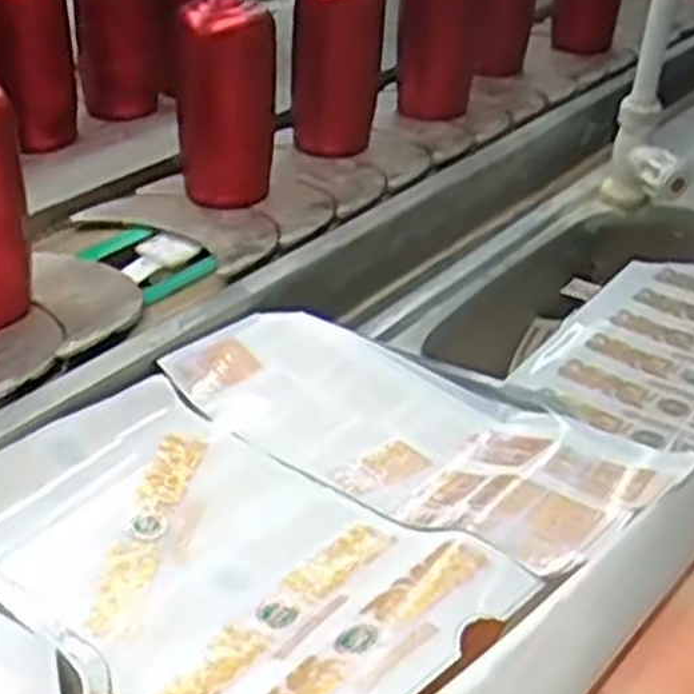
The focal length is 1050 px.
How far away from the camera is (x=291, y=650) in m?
0.498

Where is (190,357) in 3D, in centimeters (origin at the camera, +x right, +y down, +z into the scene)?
(-10.7, 0.7, 71.5)

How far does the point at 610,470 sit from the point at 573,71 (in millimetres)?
845

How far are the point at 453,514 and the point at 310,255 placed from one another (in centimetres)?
31.4

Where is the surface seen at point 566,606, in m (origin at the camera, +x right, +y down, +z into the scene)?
(0.105, 0.125, 0.506)

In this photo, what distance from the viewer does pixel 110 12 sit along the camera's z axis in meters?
1.099

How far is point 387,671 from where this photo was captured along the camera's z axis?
1.548 feet

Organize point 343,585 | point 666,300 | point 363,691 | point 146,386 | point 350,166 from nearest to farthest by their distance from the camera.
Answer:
point 363,691 < point 343,585 < point 146,386 < point 666,300 < point 350,166

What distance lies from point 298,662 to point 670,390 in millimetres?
419

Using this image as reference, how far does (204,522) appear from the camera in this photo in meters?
0.591

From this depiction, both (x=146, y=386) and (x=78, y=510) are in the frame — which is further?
(x=146, y=386)

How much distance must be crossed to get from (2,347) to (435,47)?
619mm

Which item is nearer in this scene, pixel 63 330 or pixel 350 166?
pixel 63 330

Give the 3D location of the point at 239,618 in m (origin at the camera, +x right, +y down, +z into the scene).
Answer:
(-0.054, 0.138, 0.528)

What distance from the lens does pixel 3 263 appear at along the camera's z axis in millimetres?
723

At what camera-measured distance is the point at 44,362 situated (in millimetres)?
686

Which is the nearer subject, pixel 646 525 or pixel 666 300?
pixel 646 525

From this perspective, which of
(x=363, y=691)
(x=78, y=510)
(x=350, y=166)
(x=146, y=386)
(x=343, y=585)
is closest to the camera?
(x=363, y=691)

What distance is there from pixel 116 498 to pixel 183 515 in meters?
0.045

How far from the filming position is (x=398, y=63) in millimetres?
1173

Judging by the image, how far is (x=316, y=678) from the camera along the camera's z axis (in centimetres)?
47.0

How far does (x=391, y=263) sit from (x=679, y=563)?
0.454m

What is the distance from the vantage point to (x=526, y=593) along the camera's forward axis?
0.517 metres
